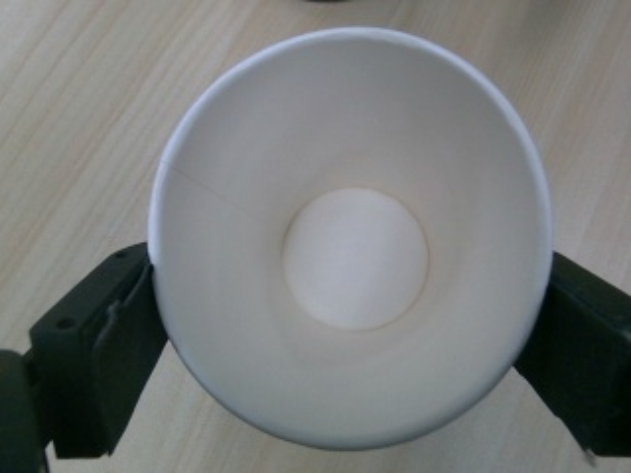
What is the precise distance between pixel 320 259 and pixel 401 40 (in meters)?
0.05

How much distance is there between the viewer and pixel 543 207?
0.08 meters

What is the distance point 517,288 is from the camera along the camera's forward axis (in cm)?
8.0

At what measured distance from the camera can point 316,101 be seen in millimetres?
88

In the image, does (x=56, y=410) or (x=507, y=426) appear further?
(x=507, y=426)

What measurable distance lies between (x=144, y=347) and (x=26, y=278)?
131 mm

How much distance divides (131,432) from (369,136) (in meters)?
0.15

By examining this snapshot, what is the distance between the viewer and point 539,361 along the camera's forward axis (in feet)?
0.28

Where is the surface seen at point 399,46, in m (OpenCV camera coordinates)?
(0.016, -0.036, 0.081)

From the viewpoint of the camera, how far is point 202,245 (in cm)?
8.8

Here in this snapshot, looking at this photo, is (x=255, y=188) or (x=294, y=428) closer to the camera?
(x=294, y=428)

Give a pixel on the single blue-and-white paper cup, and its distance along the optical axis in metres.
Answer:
(351, 237), 0.110 metres

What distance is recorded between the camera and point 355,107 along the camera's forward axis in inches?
3.54

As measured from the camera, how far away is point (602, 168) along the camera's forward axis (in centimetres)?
20.3

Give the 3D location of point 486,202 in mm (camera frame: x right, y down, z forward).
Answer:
(33, -7, 86)

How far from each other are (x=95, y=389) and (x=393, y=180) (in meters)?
0.07

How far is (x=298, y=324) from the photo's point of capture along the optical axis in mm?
98
